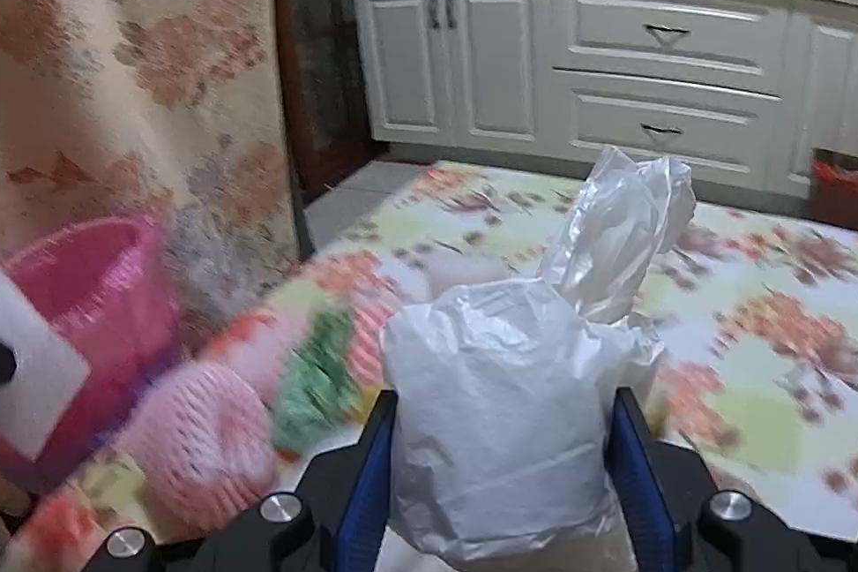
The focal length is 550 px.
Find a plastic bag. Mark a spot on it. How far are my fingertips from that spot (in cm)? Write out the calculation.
Where the fingertips would meet: at (510, 421), depth ≈ 12.9 cm
Plastic bag: at (506, 373), depth ≈ 10.7 cm
Forward = object depth - fingertip depth = 10.7 - 12.9 = -2.2 cm
Right of the fingertips ≈ -0.1 cm
Down from the fingertips ≈ -1.6 cm
Straight-line distance = sqrt(forward^2 + right^2 + down^2) = sqrt((-2.2)^2 + (-0.1)^2 + (-1.6)^2) = 2.7 cm
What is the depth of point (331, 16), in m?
1.974
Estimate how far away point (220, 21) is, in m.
0.561
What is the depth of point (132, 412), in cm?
31.2
